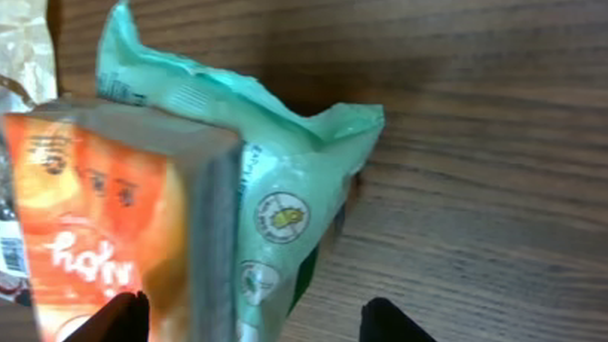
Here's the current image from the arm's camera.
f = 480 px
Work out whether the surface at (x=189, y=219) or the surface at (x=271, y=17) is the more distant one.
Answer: For the surface at (x=189, y=219) versus the surface at (x=271, y=17), the deeper object is the surface at (x=271, y=17).
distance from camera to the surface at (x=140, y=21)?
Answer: In camera coordinates, the surface at (x=140, y=21) has a depth of 23.3 centimetres.
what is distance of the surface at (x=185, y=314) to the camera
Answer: Measured from the camera, the surface at (x=185, y=314) is 10.5 centimetres away.
